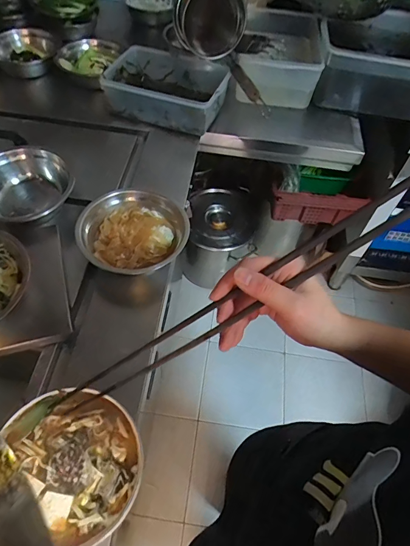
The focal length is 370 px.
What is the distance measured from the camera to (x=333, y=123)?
3.181 feet

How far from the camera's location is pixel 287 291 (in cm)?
30.9

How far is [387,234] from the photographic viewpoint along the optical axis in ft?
4.274

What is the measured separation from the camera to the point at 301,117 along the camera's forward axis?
973 mm

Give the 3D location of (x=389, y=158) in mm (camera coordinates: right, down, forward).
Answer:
(519, -323, 1046)

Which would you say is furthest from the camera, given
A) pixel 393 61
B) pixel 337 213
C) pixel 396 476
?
pixel 337 213

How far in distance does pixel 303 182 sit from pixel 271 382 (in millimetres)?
767

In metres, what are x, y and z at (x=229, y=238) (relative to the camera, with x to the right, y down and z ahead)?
(0.088, -0.126, 1.333)

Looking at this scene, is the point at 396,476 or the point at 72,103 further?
the point at 72,103

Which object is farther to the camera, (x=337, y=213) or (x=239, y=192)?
(x=239, y=192)

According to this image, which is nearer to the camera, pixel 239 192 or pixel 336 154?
pixel 336 154

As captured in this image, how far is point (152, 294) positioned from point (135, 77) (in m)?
0.618

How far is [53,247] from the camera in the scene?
2.350 ft

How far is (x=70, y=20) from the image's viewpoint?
1.047 m

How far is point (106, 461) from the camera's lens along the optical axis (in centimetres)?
43.6

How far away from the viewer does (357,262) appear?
55.76 inches

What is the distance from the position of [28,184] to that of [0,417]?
19.23 inches

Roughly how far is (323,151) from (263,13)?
1.462 ft

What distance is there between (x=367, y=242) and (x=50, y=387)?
114.8 centimetres

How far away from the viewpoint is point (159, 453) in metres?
1.187

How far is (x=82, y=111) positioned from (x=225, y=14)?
1.408 ft

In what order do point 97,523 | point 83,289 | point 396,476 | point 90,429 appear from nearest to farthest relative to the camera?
point 396,476 → point 97,523 → point 90,429 → point 83,289

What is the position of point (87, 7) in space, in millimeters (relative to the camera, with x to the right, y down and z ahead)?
(-336, -763, 1066)
